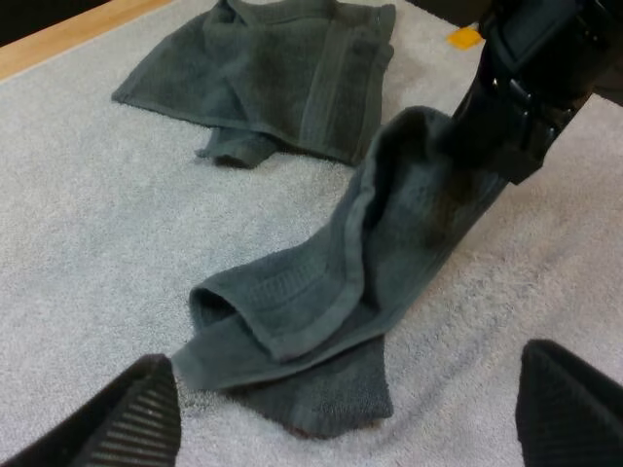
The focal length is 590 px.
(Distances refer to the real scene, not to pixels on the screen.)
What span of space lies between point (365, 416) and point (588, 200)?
29.1 centimetres

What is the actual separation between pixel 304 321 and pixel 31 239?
223 millimetres

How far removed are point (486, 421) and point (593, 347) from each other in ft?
0.347

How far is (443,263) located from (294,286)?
11.0 centimetres

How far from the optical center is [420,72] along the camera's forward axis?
2.075 feet

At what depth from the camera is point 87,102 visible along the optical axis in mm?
563

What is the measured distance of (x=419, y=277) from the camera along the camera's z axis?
424 mm

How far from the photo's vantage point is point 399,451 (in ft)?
1.212

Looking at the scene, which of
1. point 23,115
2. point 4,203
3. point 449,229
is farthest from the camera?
point 23,115

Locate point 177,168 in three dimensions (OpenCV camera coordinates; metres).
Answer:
(-0.126, -0.065, 0.515)

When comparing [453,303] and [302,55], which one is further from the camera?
[302,55]

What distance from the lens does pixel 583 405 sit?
0.260ft

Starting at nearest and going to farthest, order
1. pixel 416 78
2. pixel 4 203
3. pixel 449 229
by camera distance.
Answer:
pixel 449 229 → pixel 4 203 → pixel 416 78

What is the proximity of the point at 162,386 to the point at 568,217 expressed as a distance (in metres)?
0.480

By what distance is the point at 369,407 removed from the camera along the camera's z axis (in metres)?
0.383

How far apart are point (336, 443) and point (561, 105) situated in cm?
23.6

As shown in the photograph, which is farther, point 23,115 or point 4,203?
point 23,115

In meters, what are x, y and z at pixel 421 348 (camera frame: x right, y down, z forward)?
(0.068, 0.074, 0.417)

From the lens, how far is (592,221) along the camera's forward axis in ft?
1.666

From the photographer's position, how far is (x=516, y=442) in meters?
0.377

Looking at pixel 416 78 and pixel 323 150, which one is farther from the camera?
pixel 416 78

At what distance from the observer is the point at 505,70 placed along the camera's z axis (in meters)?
0.311

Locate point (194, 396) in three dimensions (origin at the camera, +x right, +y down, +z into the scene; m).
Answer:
(-0.083, 0.098, 0.383)
